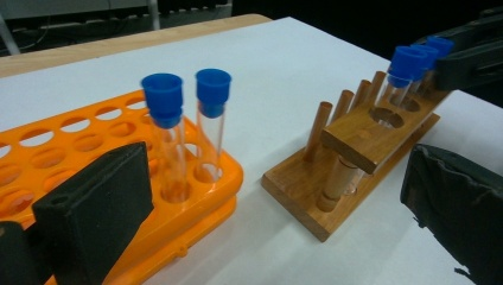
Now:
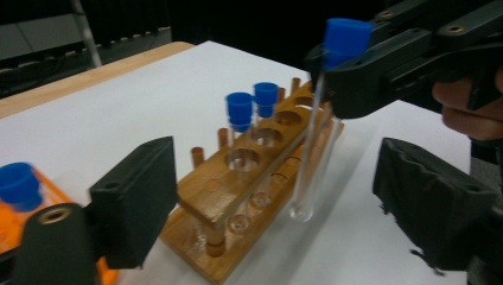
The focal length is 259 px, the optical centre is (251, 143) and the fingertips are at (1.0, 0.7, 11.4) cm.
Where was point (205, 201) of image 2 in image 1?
[360, 146]
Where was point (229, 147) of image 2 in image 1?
[373, 104]
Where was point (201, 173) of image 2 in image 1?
[349, 121]
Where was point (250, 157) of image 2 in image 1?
[389, 120]
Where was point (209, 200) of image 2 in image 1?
[363, 145]
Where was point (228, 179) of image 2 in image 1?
[377, 132]
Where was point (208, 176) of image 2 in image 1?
[357, 124]
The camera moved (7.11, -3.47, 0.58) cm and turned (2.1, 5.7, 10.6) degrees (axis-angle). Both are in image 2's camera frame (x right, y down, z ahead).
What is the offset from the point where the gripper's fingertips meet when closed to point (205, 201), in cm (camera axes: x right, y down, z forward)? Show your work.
Same point in image 1: (360, 146)
Lens distortion: small
Without the rotation = (360, 146) rotated by (-2.1, -5.7, -10.6) degrees = (331, 138)
Disparity in x = 331 - 205 = 126 px
Pixels from centre = 331 - 251 = 80 px
Depth = (focal length · move right - pixels from centre · move ahead) / disparity = (259 · 7.11 - 80 · 0.58) / 126 = (1841.49 - 46.4) / 126 = 1795.09 / 126 = 14.2 cm
Right of the camera = (x - centre x) · depth / focal length = (205 - 251) · 14.2 / 259 = -2.5 cm
Down from the camera = (y - centre y) · depth / focal length = (201 - 143) · 14.2 / 259 = 3.2 cm
From the fingertips = (right, down, depth) - fingertips = (-2.5, 3.2, 14.2) - (1.0, 0.7, 11.4) = (-3.5, 2.5, 2.8) cm
If I closed now, would that point be between the fingertips? no
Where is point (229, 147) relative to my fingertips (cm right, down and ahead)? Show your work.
Same point in image 1: (373, 104)
Lens distortion: small
Without the rotation = (373, 104) rotated by (-2.1, -5.7, -10.6) degrees = (334, 96)
Disparity in x = 334 - 229 = 105 px
Pixels from centre = 334 - 251 = 83 px
Depth = (focal length · move right - pixels from centre · move ahead) / disparity = (259 · 7.11 - 83 · 0.58) / 105 = (1841.49 - 48.14) / 105 = 1793.35 / 105 = 17.1 cm
Right of the camera = (x - centre x) · depth / focal length = (229 - 251) · 17.1 / 259 = -1.5 cm
Down from the camera = (y - centre y) · depth / focal length = (147 - 143) · 17.1 / 259 = 0.3 cm
From the fingertips = (right, down, depth) - fingertips = (-1.5, 0.3, 17.1) - (1.0, 0.7, 11.4) = (-2.5, -0.4, 5.7) cm
If I closed now, would that point be between the fingertips? no
